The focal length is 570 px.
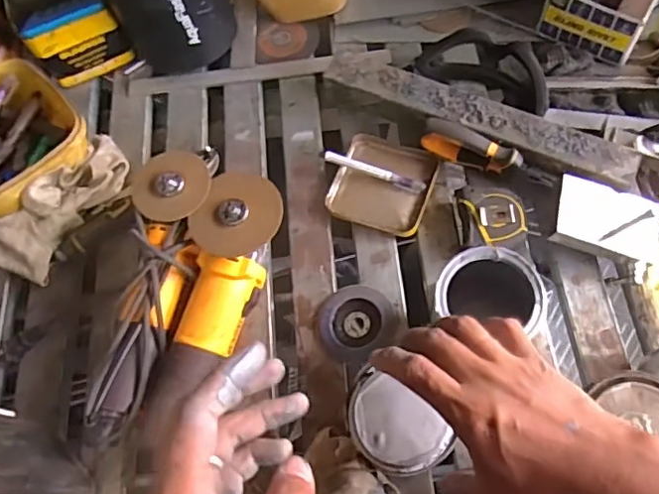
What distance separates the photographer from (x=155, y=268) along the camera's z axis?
1.970 feet

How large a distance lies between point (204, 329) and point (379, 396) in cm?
20.4

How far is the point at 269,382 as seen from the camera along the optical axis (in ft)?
1.16

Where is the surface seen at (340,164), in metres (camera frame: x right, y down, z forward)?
(0.015, -0.101, 0.696)

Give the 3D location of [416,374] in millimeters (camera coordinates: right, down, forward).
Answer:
(59, 86, 382)

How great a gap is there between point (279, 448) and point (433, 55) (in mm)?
545

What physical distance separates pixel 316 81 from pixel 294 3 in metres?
0.11

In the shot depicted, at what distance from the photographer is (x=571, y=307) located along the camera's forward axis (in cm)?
61.8

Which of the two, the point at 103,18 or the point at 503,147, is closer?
the point at 503,147

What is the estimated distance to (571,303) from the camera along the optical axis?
61.9 cm

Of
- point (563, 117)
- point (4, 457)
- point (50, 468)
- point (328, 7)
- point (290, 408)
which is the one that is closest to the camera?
point (290, 408)

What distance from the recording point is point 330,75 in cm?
70.9

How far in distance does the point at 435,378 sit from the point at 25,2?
72.1 centimetres

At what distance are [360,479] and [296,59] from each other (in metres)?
0.55

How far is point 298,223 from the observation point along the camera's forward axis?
69.3 centimetres

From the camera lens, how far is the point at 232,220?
60.2 cm

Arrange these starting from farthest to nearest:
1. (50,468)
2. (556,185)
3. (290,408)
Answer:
(556,185)
(50,468)
(290,408)

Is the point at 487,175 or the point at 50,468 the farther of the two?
the point at 487,175

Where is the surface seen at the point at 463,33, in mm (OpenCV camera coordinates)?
(171, -271, 705)

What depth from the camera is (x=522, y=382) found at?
36.7 centimetres

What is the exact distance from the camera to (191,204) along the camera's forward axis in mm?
616

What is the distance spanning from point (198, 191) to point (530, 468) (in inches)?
16.83

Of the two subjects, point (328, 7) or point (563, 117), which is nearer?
point (563, 117)
